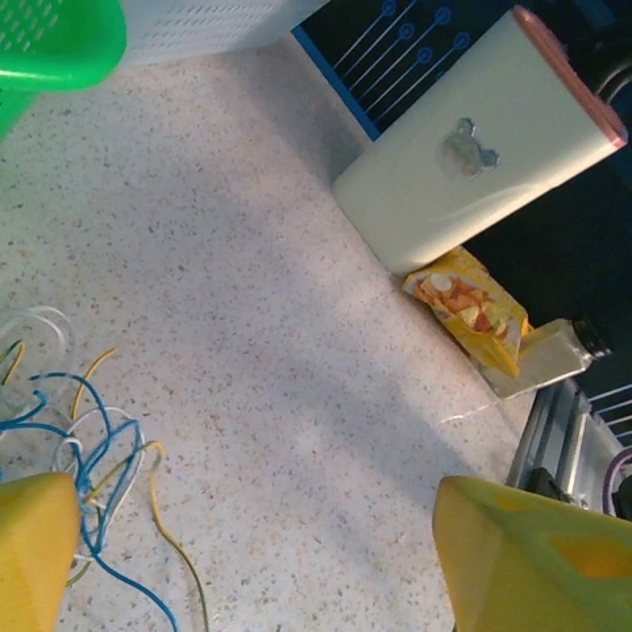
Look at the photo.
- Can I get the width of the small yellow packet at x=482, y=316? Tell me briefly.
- The small yellow packet at x=482, y=316: about 2.7 inches.
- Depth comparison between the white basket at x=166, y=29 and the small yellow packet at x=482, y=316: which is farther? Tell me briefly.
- It would be the small yellow packet.
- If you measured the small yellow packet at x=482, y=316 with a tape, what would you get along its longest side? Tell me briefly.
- Probably 4.3 inches.
